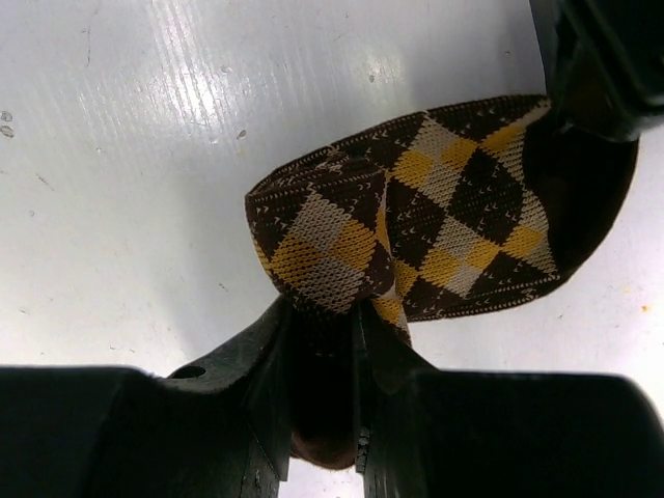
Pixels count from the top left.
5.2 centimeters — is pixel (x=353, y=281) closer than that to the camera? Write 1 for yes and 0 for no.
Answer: 0
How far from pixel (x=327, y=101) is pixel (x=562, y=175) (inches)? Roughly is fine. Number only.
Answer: 3
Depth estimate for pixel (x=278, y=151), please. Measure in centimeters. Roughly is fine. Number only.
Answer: 15
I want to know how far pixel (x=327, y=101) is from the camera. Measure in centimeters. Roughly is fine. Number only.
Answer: 15
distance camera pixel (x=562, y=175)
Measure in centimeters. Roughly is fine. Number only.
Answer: 14
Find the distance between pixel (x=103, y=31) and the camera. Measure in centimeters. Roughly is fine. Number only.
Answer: 14
